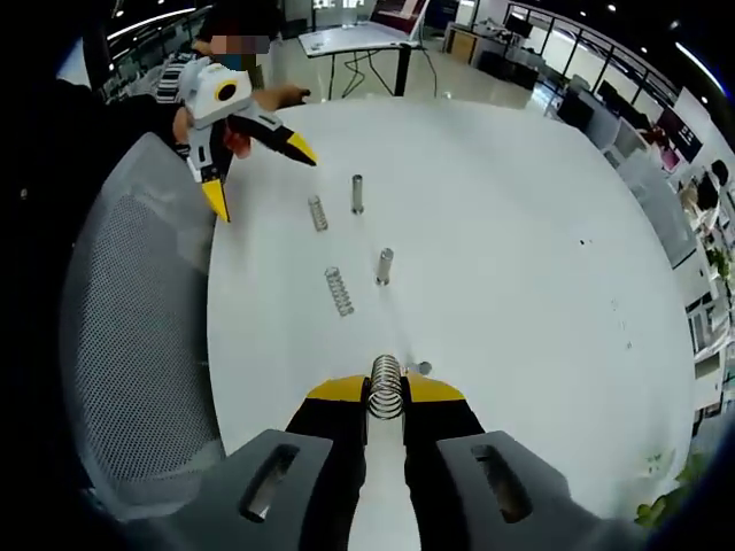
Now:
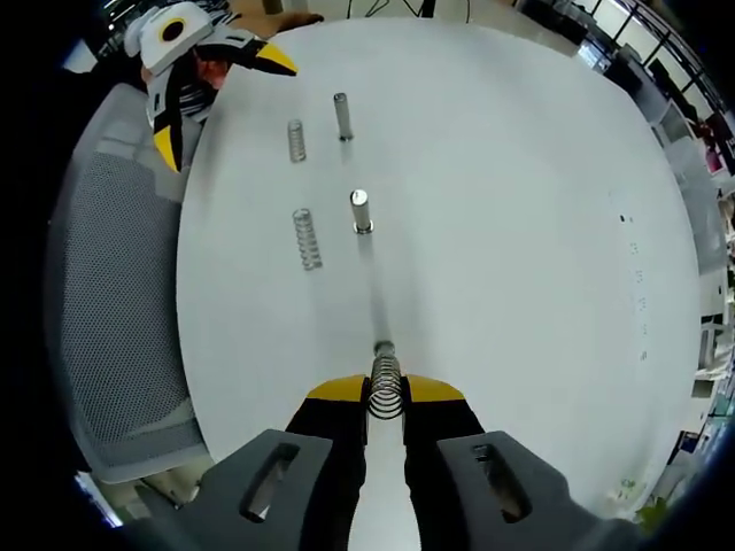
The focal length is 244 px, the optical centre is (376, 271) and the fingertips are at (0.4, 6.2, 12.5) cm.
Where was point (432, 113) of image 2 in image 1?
[421, 185]
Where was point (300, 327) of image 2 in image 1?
[340, 363]
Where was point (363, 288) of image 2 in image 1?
[389, 328]
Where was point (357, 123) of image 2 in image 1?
[366, 197]
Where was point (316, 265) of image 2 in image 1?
[349, 311]
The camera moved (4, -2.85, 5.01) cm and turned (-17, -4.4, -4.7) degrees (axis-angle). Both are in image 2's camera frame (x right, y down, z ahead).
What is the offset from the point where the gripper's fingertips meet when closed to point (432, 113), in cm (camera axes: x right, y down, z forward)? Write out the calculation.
Match in image 1: (421, 185)
Lens distortion: too large to triangulate
Estimated depth ≈ 22.7 cm
Right of the camera ≈ 6.2 cm
Down from the camera ≈ -17.8 cm
From the fingertips = (right, down, depth) − fingertips = (6.2, -17.8, 22.7) − (0.4, 6.2, 12.5) = (5.8, -24.0, 10.2) cm
Would closing now pinch that exact spot? no
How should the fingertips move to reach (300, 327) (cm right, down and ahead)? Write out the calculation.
Match in image 1: (340, 363)
Lens distortion: small
Corrected for the turn = (340, 363) rotated by (17, 4.4, 4.7) degrees = (357, 284)
Disparity in x = 357 − 300 = 57 px
Pixels from centre = 357 − 376 = -19 px
Depth = (focal length × move right − pixels from centre × move ahead) ÷ disparity = (244 × 4 − (-19) × 5.01) ÷ 57 = (976 − (-95.19)) ÷ 57 = 1071.19 ÷ 57 = 18.8 cm
Right of the camera ≈ -6.2 cm
Down from the camera ≈ 4.6 cm
From the fingertips = (right, down, depth) − fingertips = (-6.2, 4.6, 18.8) − (0.4, 6.2, 12.5) = (-6.6, -1.6, 6.3) cm
Would closing now pinch that exact spot? no
